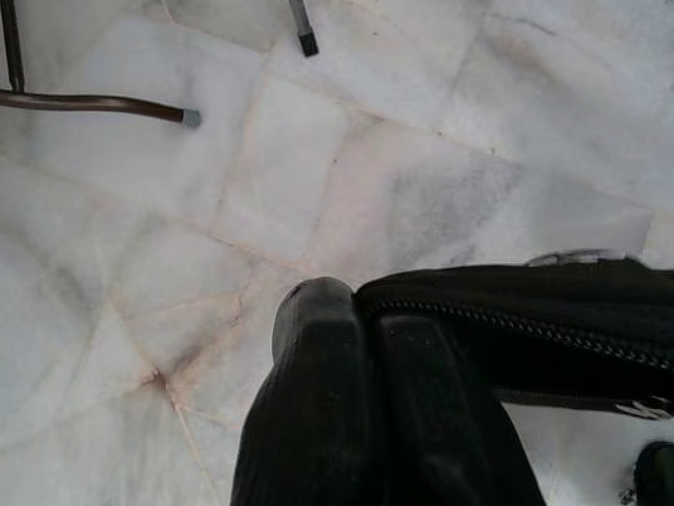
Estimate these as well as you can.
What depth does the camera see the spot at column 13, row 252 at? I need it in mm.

Maybe 773 mm.

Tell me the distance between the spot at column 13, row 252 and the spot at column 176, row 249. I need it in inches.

Around 10.8 in, point to point.

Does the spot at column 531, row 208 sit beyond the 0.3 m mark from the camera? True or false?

true

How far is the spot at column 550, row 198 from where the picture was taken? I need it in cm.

Its depth is about 70.0 cm.

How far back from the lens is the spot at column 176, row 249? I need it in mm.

733 mm or so.

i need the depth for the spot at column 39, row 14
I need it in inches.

32.4 in or so.

